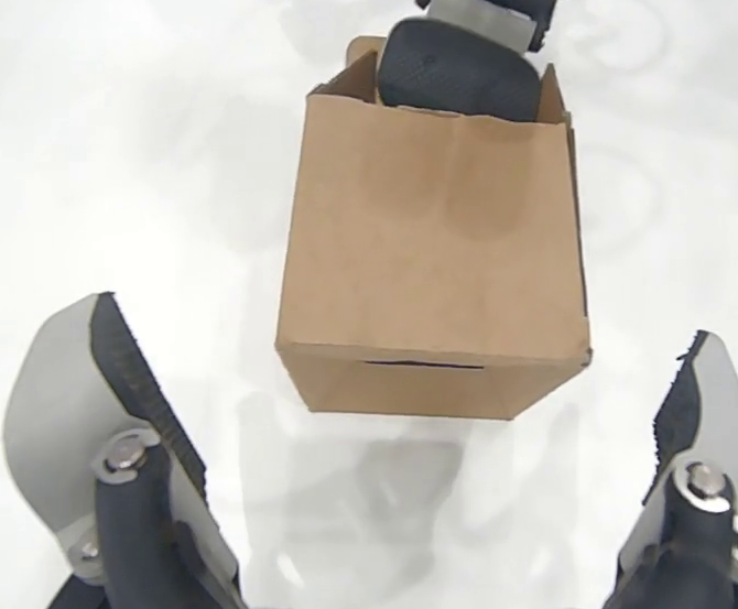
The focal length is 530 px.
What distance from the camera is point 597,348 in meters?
0.21

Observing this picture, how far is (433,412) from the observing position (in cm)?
19.5

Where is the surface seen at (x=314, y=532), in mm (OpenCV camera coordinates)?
(-19, 80, 186)

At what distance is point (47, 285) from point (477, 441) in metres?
0.18

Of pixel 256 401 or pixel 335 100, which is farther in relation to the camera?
pixel 256 401

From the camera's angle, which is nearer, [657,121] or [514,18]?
[514,18]

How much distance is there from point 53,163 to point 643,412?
0.28 m

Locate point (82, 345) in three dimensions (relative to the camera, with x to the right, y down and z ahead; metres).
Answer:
(-0.050, 0.007, 0.096)

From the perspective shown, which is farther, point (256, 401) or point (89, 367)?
point (256, 401)

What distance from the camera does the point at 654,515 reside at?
3.09 inches

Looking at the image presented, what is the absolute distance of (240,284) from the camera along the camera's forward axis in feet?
0.73

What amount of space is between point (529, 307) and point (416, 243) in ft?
0.11

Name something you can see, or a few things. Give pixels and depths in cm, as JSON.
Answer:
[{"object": "carton", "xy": [434, 249], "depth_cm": 13.8}]

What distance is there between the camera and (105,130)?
0.826 feet

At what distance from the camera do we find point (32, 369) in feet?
0.29

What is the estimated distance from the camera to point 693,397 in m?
0.10

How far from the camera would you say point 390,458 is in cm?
19.7

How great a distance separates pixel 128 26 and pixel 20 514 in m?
0.23
